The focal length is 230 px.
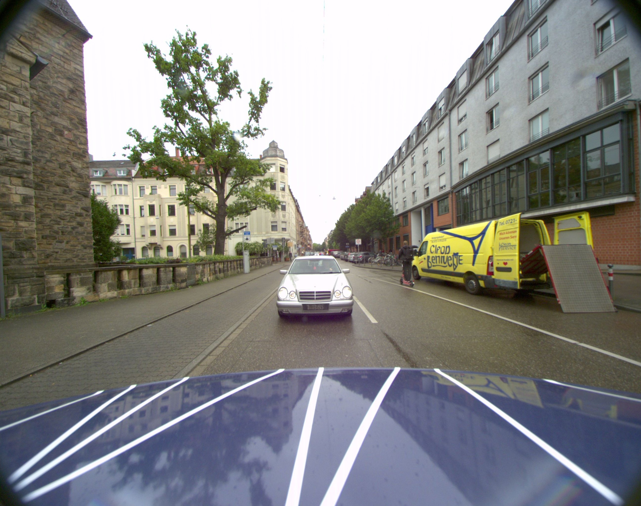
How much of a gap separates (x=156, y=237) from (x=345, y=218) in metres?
40.8

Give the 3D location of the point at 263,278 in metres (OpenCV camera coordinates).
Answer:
(-3.84, 1.51, 14.83)

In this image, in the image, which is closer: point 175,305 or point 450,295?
point 175,305

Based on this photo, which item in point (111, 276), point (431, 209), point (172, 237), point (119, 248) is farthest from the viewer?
point (172, 237)

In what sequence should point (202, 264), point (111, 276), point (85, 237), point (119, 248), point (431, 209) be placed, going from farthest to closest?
point (431, 209) > point (119, 248) > point (202, 264) > point (85, 237) > point (111, 276)

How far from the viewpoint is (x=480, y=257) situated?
7.26 meters

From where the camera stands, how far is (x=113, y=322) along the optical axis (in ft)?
17.8

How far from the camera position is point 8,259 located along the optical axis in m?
5.59

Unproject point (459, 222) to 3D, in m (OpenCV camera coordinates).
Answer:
(13.48, -3.25, 22.06)

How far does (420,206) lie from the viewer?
3070cm

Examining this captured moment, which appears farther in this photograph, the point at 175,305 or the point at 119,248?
the point at 119,248

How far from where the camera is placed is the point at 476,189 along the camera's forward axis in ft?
61.0

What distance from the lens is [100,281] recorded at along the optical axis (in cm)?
710

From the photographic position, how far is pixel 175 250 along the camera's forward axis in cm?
4041

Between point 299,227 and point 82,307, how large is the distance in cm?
6731

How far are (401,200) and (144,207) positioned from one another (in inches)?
1746

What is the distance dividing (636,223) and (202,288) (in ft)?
64.9

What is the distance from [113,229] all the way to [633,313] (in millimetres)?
21432

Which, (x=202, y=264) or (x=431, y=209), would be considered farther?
(x=431, y=209)

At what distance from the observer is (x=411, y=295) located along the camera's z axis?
915 centimetres

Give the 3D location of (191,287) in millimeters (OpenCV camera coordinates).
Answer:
(-6042, 1472, 10471)

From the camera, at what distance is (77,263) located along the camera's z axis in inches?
354

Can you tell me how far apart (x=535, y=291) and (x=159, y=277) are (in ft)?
42.1
